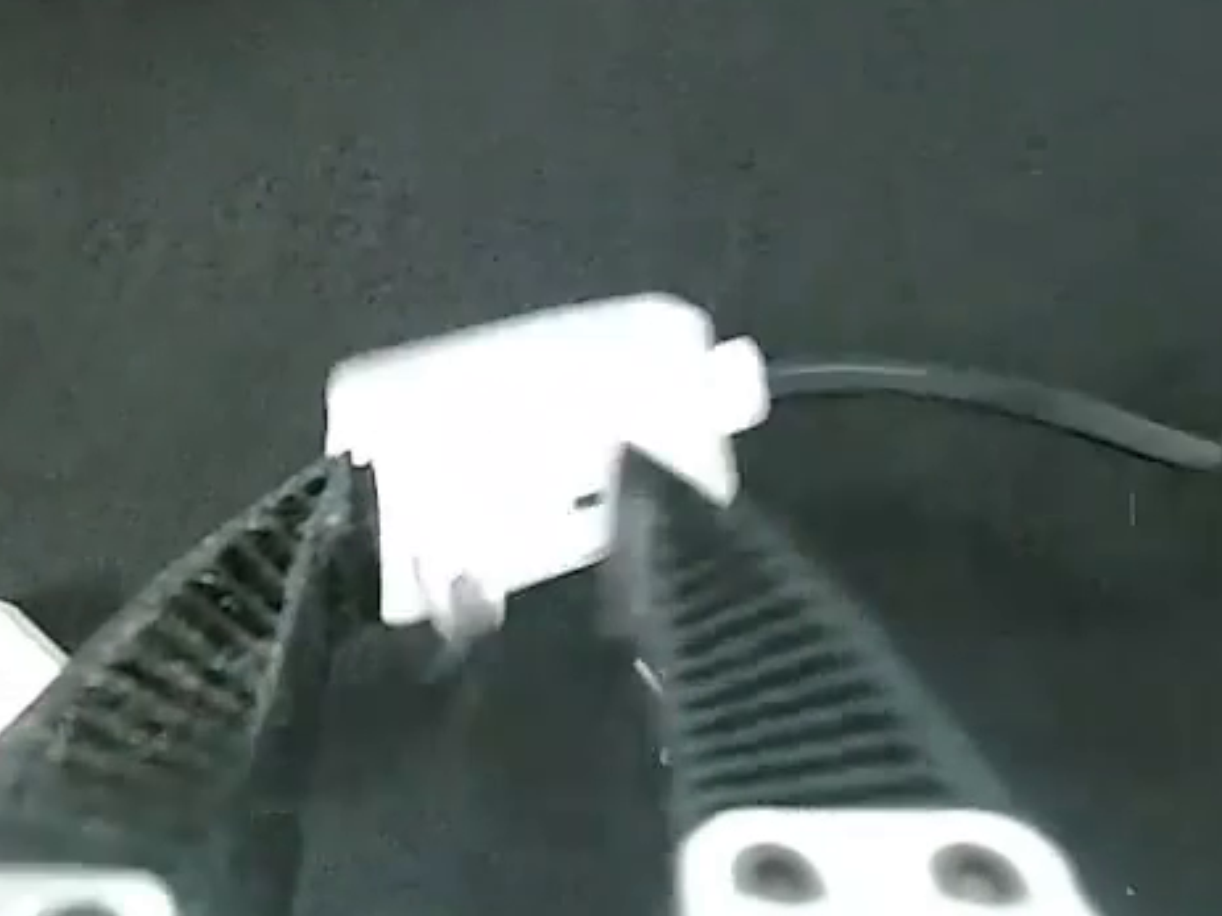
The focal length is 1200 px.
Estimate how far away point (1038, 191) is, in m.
0.22
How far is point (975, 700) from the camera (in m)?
0.19
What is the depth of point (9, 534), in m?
0.19
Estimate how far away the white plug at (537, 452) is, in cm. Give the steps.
True size ≈ 4.7 cm
Opposite edges: (377, 503), (765, 381)
Apparent size = √((765 − 377)² + (503 − 381)²) = 407 px
Depth = focal length × true size / apparent size = 1200 × 4.7 / 407 = 13.9 cm
